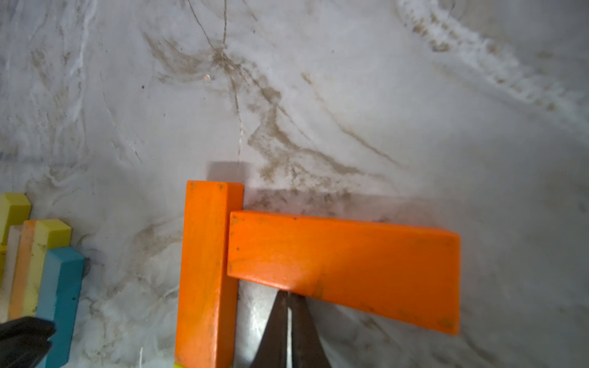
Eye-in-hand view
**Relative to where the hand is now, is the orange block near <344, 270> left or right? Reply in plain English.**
Confirmed: right.

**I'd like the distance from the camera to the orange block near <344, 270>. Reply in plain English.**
The camera is 7.6 cm from the orange block near <344, 270>.

